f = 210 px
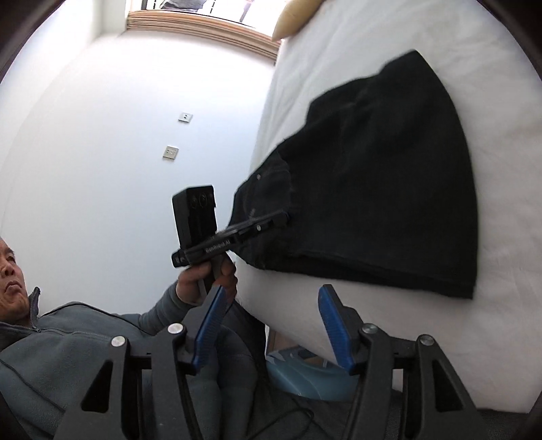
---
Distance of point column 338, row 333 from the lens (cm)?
approximately 8.0 cm
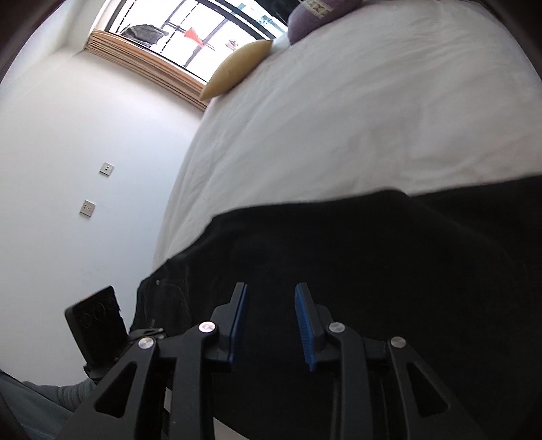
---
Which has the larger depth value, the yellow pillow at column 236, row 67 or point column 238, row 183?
the yellow pillow at column 236, row 67
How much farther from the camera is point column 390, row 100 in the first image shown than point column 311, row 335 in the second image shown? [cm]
6.7 cm
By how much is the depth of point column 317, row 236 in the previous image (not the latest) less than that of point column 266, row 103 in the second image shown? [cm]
16.7 cm
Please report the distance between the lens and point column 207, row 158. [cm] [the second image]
approximately 48.0 cm
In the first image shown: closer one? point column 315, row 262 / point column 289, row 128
point column 315, row 262
